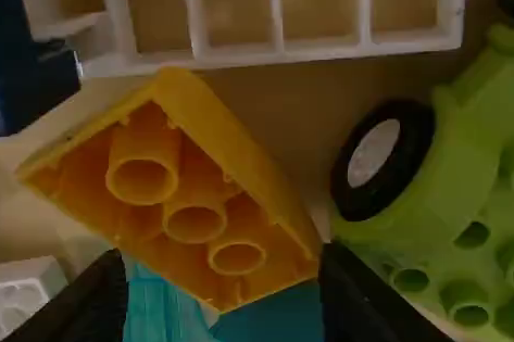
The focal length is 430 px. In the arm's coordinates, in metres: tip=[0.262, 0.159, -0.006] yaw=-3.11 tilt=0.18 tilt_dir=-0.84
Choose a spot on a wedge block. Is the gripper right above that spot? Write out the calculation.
Wedge block: pixel (239, 151)
Going straight down, the gripper lands at: (224, 269)
Error right in the image: about 0.003 m
Error up in the image: about 0.030 m
Image right, in the arm's axes = (cos(yaw), sin(yaw)) = (cos(-3.11), sin(-3.11)) = (-1.000, -0.032)
Image up, in the arm's axes = (-sin(yaw), cos(yaw)) = (0.032, -1.000)
Move = error right * image right + error up * image up = 0.003 * (-1.000, -0.032) + 0.030 * (0.032, -1.000) = (-0.002, -0.030) m
Target = tip + move = (0.262, 0.159) + (-0.002, -0.030) = (0.260, 0.129) m
Length of the move = sqrt((-0.002)^2 + (-0.030)^2) = 0.030 m
Lined up (within 0.02 m)? 0.030 >= 0.02, so no
